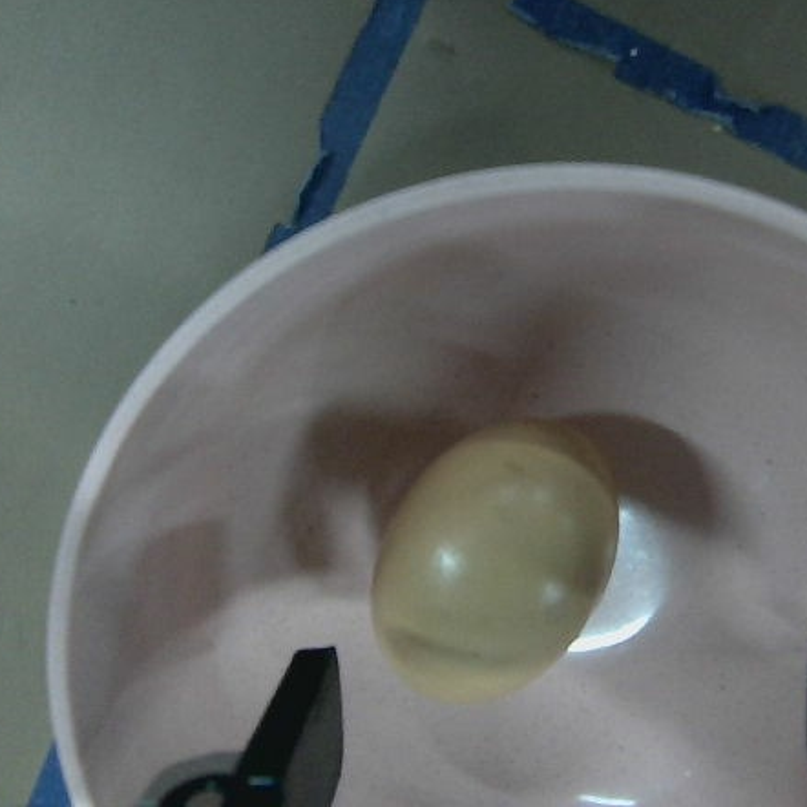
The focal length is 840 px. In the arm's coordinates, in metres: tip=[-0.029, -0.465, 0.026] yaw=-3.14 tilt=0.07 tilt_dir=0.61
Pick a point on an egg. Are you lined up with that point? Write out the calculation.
Egg: pixel (495, 555)
Going straight down, the gripper lands at: (567, 624)
Gap right in the picture ≈ -0.013 m
Gap up in the picture ≈ 0.027 m
Picture right, in the arm's axes = (cos(yaw), sin(yaw)) = (cos(-3.14), sin(-3.14)) = (-1.000, -0.002)
Picture up, in the arm's axes = (-sin(yaw), cos(yaw)) = (0.002, -1.000)
Move = gap right × picture right + gap up × picture up = -0.013 × (-1.000, -0.002) + 0.027 × (0.002, -1.000) = (0.013, -0.027) m
New position = tip + move = (-0.029, -0.465) + (0.013, -0.027) = (-0.016, -0.492) m
Length of the move = √(0.013² + (-0.027)²) = 0.030 m
Lined up (within 0.02 m)? 0.030 ≥ 0.02, so no
